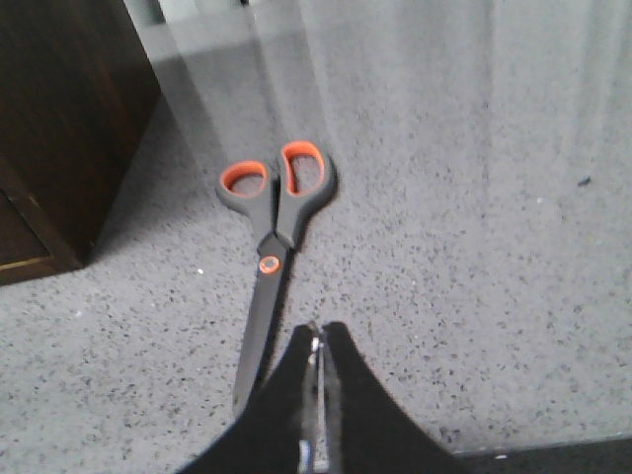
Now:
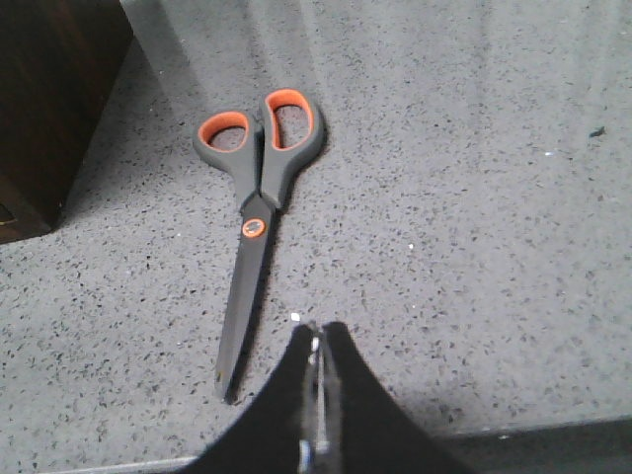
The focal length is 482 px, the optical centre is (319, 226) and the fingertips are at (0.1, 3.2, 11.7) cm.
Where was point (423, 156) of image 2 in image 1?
[425, 201]
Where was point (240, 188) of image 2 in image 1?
[257, 229]
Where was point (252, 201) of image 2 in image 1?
[268, 241]
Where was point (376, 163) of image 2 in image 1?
[382, 207]
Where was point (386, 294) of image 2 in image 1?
[391, 326]
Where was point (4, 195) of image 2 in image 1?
[44, 233]
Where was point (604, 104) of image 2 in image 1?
[591, 156]
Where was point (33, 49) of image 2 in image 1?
[76, 106]
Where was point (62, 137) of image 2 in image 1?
[96, 183]
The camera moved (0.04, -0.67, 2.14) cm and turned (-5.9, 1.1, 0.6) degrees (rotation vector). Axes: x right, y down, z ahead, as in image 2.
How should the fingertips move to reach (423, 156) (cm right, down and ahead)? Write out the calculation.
In image 1: (425, 201)
Lens distortion: small
With the camera's turn undone = (425, 201) rotated by (5.9, -1.1, -0.6) degrees = (416, 150)
Parallax in x = 416 - 423 = -7 px, too small to triangulate
Depth by eye ≈ 25.8 cm
Right of the camera = (x - centre x) * depth / focal length = (423 - 319) * 25.8 / 482 = 5.6 cm
Down from the camera = (y - centre y) * depth / focal length = (156 - 226) * 25.8 / 482 = -3.7 cm
From the fingertips = (right, down, depth) - fingertips = (5.6, -3.7, 25.8) - (0.1, 3.2, 11.7) = (5.5, -6.9, 14.1) cm
Would closing now pinch that exact spot? no
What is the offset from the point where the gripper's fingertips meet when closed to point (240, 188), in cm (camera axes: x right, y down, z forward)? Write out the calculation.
In image 1: (257, 229)
Lens distortion: small
With the camera's turn undone = (257, 229) rotated by (5.9, -1.1, -0.6) degrees = (247, 180)
Parallax in y = 180 - 188 = -8 px, too small to triangulate
Depth by eye ≈ 25.4 cm
Right of the camera = (x - centre x) * depth / focal length = (240 - 319) * 25.4 / 482 = -4.2 cm
Down from the camera = (y - centre y) * depth / focal length = (188 - 226) * 25.4 / 482 = -2.0 cm
From the fingertips = (right, down, depth) - fingertips = (-4.2, -2.0, 25.4) - (0.1, 3.2, 11.7) = (-4.3, -5.2, 13.7) cm
Would closing now pinch that exact spot? no
